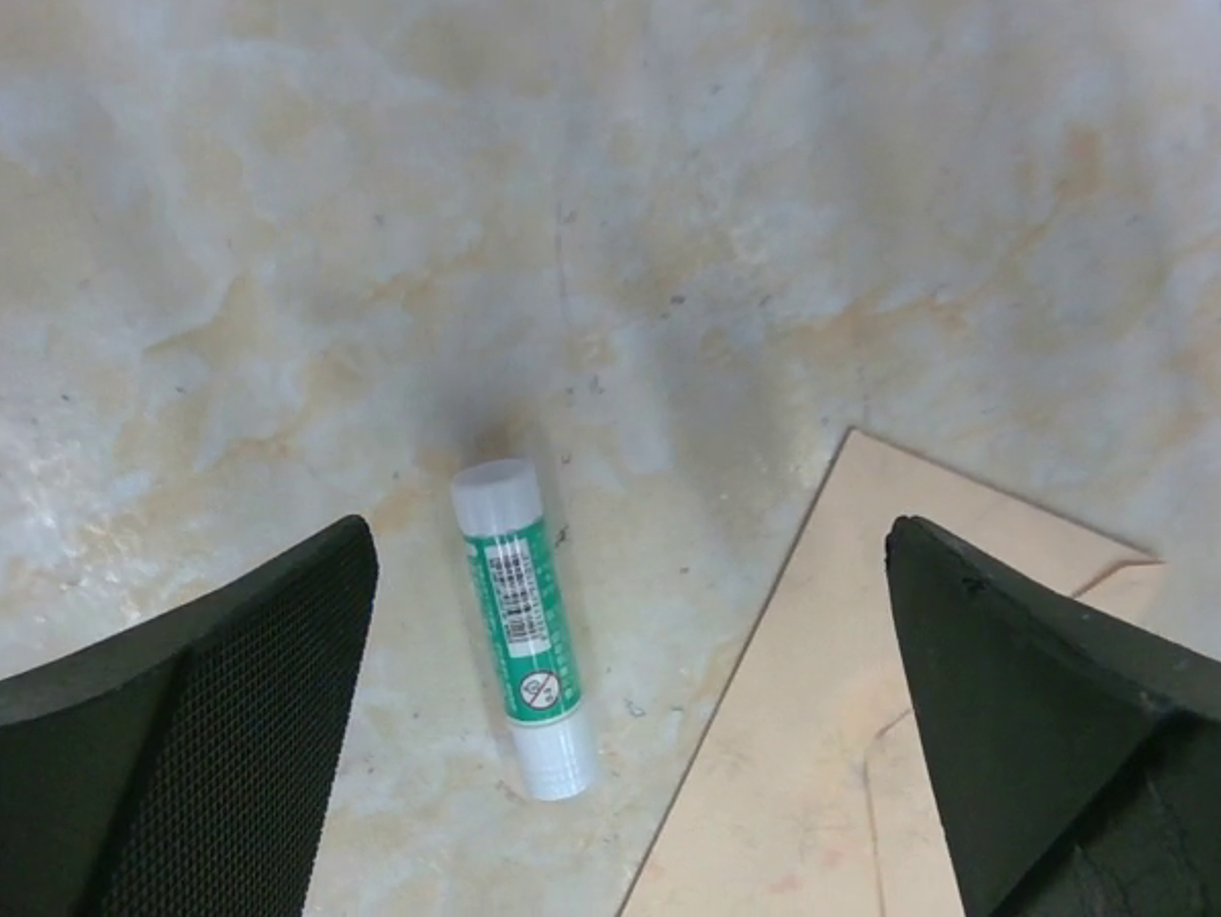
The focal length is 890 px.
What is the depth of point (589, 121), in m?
0.200
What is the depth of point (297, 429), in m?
0.201
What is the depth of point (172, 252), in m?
0.187
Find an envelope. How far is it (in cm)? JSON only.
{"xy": [801, 830], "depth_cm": 25.2}
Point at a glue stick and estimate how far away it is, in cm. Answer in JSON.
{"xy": [495, 489], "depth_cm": 19.7}
